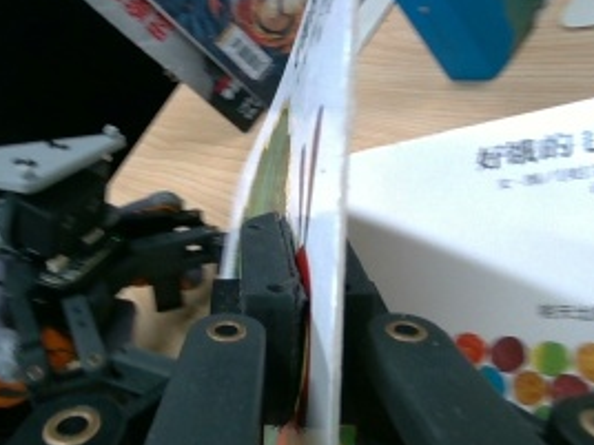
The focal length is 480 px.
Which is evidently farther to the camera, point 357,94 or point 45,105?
point 45,105

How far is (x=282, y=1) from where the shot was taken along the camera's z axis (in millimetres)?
351

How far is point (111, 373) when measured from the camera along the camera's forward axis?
0.585ft

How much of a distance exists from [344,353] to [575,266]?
0.116 metres

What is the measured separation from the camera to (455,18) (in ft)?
0.705

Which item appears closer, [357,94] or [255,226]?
[255,226]

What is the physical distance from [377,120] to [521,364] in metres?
0.160

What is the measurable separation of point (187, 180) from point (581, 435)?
1.238 ft

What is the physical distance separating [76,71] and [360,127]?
92.6 cm

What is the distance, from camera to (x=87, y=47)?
3.306ft

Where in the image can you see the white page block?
(552, 213)

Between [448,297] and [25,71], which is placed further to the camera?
[25,71]

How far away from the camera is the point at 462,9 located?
0.213m

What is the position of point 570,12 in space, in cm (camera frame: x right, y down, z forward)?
(12.1, -9.4, 22.7)

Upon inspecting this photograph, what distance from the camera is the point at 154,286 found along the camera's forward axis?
25.4 centimetres

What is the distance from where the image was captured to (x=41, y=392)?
171 millimetres

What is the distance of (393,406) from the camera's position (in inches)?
2.51

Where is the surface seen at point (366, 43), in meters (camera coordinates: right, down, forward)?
(0.046, -0.122, 0.333)
